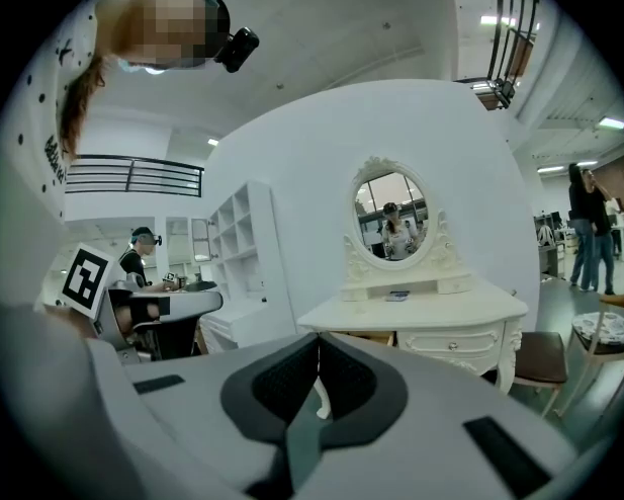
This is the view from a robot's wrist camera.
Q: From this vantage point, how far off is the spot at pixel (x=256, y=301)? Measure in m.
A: 1.42 m
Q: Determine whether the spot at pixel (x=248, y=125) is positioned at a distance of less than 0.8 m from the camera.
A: No
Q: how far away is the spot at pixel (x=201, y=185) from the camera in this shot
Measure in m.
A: 2.82 m
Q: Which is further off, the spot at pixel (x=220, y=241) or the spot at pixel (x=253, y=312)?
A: The spot at pixel (x=220, y=241)
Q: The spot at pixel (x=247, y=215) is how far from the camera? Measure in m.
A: 1.27 m
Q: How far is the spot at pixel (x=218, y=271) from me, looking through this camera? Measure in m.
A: 1.73 m
